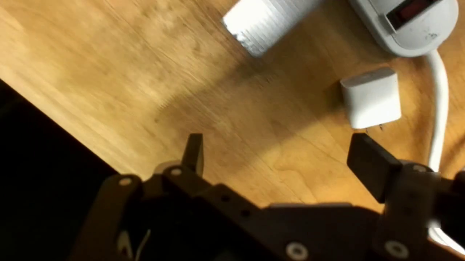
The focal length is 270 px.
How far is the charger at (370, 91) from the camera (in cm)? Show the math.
True size ~ 4.7 cm
Opposite edges: (366, 72), (379, 124)
Apparent size = sqrt((379 - 366)**2 + (124 - 72)**2) = 54 px
Depth = focal length * true size / apparent size = 270 * 4.7 / 54 = 23.5 cm
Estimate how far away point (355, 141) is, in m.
0.158
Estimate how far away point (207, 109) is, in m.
0.272
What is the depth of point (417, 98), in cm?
24.5
